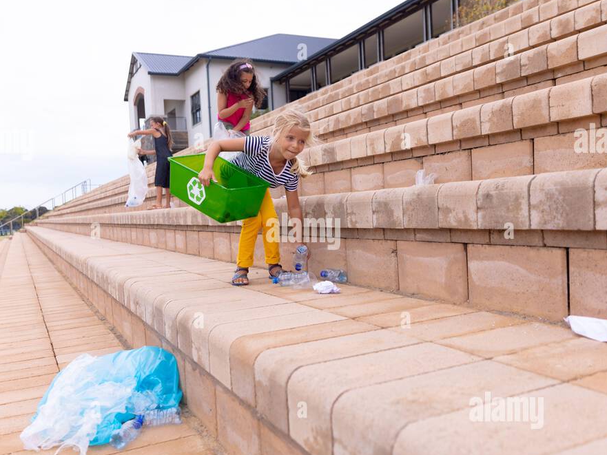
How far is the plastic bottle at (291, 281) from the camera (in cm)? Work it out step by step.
Edges: (272, 279), (310, 280)
Physical size: about 24.7 cm
Apparent size = sqrt((310 - 272)^2 + (280 - 279)^2) = 38 px
Focal length: about 570 px
Distance = focal length * physical size / apparent size = 570 * 24.7 / 38 = 370.5 cm
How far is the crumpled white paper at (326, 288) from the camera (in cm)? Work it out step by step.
Edges: (313, 289), (339, 288)
Physical size: about 16.0 cm
Apparent size = sqrt((339 - 313)^2 + (289 - 288)^2) = 26 px
Distance = focal length * physical size / apparent size = 570 * 16.0 / 26 = 350.8 cm
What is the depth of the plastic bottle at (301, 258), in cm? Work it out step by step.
Edges: (302, 244), (300, 272)
Physical size: about 19.6 cm
Apparent size = sqrt((302 - 300)^2 + (272 - 244)^2) = 28 px
Distance = focal length * physical size / apparent size = 570 * 19.6 / 28 = 399.0 cm
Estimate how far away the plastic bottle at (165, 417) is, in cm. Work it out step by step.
Edges: (144, 418), (180, 415)
Physical size: about 18.2 cm
Apparent size = sqrt((180 - 144)^2 + (418 - 415)^2) = 36 px
Distance = focal length * physical size / apparent size = 570 * 18.2 / 36 = 288.2 cm
